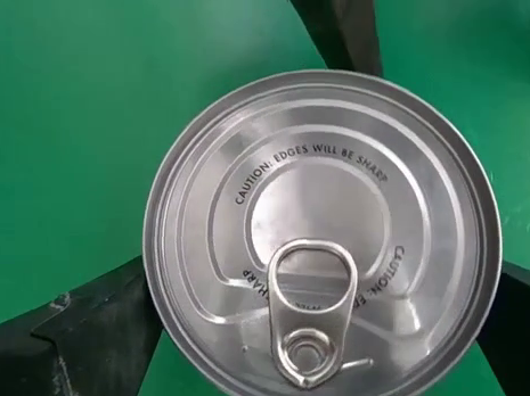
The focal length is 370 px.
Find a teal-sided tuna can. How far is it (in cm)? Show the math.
Location: (323, 216)
Opposite edges: (143, 239), (500, 239)
Span in the image = 500 - 143 = 357 px
True span ≈ 8.5 cm
Distance from the camera = focal length * true span / span in the image = 370 * 8.5 / 357 = 8.8 cm
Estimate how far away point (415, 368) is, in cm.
8.5
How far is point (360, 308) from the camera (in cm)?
8.9
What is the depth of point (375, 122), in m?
0.094
